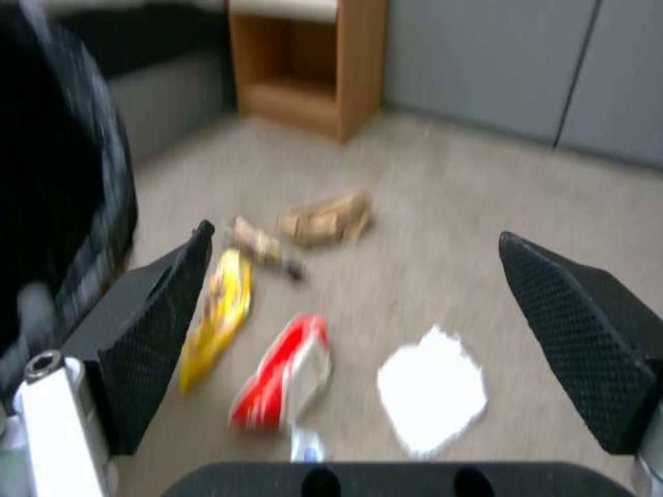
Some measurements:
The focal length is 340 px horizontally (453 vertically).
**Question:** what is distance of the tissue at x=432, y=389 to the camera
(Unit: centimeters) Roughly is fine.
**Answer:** I'd say 43 centimeters.

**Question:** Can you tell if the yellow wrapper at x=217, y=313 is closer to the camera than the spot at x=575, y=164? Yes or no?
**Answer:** yes

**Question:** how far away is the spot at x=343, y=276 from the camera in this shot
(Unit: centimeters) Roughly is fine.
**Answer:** The depth is 59 centimeters.

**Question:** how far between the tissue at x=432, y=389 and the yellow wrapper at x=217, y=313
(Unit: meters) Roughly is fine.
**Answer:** roughly 0.32 meters

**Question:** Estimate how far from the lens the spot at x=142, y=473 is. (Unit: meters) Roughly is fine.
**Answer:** 0.38 meters or so.

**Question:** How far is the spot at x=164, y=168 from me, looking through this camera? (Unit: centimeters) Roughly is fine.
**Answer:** Roughly 86 centimeters.

